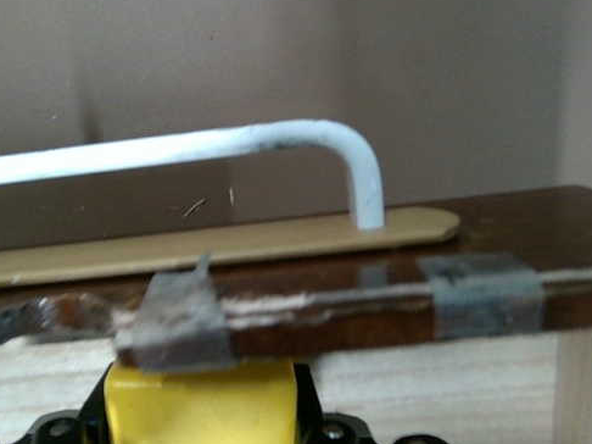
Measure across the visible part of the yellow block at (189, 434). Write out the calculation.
Actual size ≈ 4.8 cm
Opposite edges: (112, 434), (295, 434)
Size in the image = 295 − 112 = 183 px
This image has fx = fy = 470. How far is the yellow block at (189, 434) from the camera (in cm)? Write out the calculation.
Depth = focal length × actual size / size in the image = 470 × 4.8 / 183 = 12.3 cm
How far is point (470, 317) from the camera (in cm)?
9.4
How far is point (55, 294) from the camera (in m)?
0.118
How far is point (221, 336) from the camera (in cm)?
9.9
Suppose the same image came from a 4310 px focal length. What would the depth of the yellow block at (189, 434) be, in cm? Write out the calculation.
Depth = focal length × actual size / size in the image = 4310 × 4.8 / 183 = 113.0 cm
